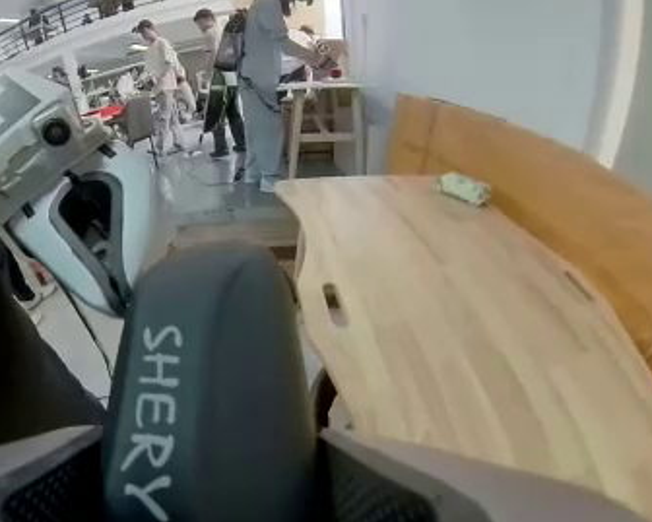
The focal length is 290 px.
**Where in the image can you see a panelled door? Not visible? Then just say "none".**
none

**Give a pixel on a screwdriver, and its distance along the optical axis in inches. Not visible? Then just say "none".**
none

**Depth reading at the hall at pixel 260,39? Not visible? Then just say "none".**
Around 62.0 inches.

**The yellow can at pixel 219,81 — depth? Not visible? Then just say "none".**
none

